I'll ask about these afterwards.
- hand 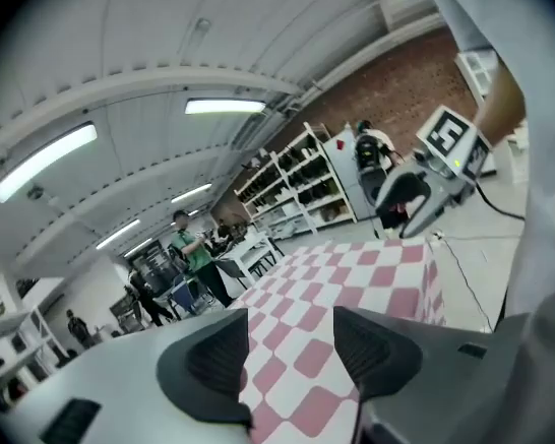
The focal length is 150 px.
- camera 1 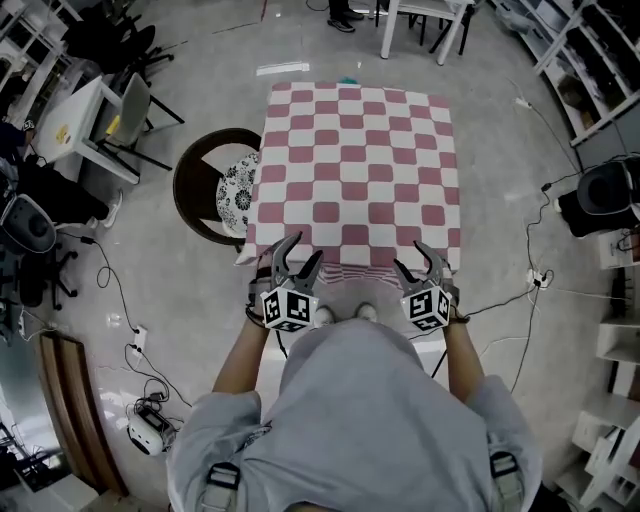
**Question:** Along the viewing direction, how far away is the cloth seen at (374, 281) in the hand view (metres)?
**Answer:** 0.345 m

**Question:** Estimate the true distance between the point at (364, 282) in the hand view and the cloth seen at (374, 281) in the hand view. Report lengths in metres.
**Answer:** 0.029 m

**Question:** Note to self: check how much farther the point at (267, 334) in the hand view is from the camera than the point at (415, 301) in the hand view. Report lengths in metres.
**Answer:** 0.163 m

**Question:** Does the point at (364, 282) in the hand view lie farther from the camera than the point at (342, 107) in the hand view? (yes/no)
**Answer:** no

